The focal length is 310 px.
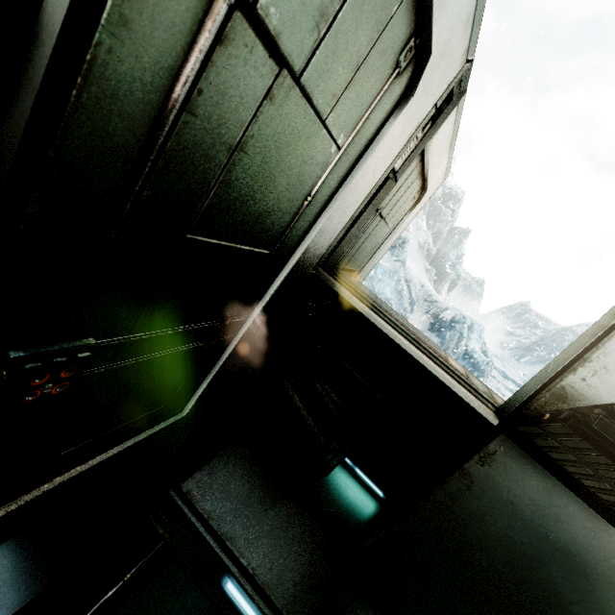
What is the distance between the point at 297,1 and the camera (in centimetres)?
64

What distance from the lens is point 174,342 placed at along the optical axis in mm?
1227

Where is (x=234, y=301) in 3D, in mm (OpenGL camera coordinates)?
(-329, 28, -1394)

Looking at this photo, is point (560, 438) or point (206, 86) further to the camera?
point (560, 438)

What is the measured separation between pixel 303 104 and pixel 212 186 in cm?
35

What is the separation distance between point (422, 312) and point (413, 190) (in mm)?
27145

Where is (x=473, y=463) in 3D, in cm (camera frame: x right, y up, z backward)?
(90, -85, -167)

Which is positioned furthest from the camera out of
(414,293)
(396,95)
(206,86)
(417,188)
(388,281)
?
(414,293)

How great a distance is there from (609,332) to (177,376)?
2.04 metres

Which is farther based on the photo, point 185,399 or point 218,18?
point 185,399

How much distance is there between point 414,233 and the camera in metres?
37.9

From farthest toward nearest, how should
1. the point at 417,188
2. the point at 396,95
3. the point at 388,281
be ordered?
1. the point at 388,281
2. the point at 417,188
3. the point at 396,95

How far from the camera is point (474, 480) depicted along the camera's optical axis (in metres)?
1.68

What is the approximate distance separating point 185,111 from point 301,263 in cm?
105

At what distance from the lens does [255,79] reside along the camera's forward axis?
693mm

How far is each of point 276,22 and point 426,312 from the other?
29.2 meters

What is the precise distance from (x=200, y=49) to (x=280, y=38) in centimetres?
21

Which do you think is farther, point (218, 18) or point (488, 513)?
point (488, 513)

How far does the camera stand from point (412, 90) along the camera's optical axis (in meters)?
1.29

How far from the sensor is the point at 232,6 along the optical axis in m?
0.55

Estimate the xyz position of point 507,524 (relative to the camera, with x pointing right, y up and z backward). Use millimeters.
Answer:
(1065, -1152, -1635)

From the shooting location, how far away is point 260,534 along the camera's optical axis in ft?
5.95

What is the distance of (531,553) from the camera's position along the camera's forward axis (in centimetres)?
160
